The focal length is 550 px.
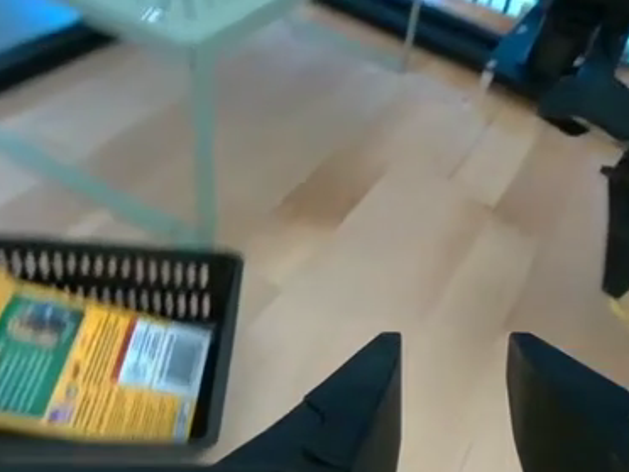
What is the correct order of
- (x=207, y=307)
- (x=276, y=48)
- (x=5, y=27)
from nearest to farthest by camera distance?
(x=207, y=307) → (x=5, y=27) → (x=276, y=48)

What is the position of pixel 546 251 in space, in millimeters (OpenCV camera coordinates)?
(184, 12, 411)

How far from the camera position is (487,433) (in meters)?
0.30

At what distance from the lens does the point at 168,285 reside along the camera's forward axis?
323 mm

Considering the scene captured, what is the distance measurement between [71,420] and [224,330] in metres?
0.08

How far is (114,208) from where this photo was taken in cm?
40.4

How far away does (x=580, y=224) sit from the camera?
43.6cm

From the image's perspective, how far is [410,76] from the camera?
56.6 centimetres

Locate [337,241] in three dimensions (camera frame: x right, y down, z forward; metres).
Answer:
(0.018, 0.004, 0.400)

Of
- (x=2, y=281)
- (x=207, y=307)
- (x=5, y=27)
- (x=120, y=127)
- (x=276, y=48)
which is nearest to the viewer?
(x=2, y=281)

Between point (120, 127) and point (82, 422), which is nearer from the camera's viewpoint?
point (82, 422)

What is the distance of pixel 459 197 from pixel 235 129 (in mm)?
195

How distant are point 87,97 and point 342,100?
214 mm

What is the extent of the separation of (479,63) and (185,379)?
1.483 feet

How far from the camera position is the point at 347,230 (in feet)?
1.34

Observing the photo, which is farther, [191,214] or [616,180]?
[191,214]

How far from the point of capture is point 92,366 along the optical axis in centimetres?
28.7

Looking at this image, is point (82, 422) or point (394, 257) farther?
point (394, 257)

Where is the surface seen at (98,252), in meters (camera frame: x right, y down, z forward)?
(-0.112, 0.009, 0.310)

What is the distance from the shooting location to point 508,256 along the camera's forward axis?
15.92 inches

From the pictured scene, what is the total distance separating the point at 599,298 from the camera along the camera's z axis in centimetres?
38.2

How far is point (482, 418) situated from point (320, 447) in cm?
28.2

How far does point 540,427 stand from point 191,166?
392 millimetres
